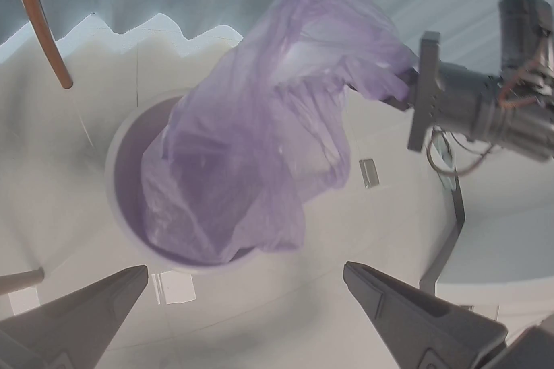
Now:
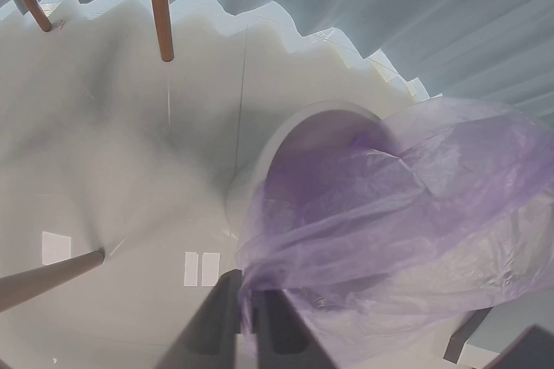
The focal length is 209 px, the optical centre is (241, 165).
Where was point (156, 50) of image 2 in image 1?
[56, 80]
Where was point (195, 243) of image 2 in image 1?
[119, 244]
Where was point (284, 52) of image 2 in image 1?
[175, 57]
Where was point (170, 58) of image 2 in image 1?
[70, 85]
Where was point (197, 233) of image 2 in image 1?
[119, 234]
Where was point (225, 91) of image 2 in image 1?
[122, 104]
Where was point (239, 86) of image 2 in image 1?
[134, 96]
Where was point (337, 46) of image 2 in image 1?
[230, 41]
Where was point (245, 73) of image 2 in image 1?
[139, 83]
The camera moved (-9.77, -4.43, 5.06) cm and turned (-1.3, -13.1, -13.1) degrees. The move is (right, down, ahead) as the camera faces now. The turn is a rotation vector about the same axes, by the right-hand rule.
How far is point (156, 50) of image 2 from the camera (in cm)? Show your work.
Match in image 1: (56, 80)
Lens distortion: too large to triangulate
Estimated depth ≈ 40.6 cm
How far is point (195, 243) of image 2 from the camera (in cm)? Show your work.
Match in image 1: (119, 244)
Lens distortion: too large to triangulate
Estimated depth ≈ 36.5 cm
